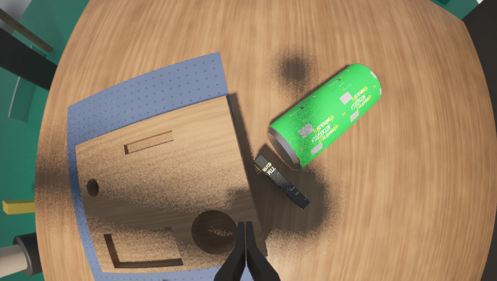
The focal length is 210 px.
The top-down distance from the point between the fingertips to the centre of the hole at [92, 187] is 17.2 centimetres.
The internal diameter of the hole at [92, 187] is 2.1 centimetres.
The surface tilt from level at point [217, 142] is 0 degrees.
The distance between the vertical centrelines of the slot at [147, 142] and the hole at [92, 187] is 9.0 centimetres.
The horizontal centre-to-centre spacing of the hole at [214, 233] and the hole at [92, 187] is 14.6 centimetres.
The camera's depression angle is 81 degrees.
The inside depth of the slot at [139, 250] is 1.2 centimetres.
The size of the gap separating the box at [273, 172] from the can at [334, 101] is 1.3 centimetres.
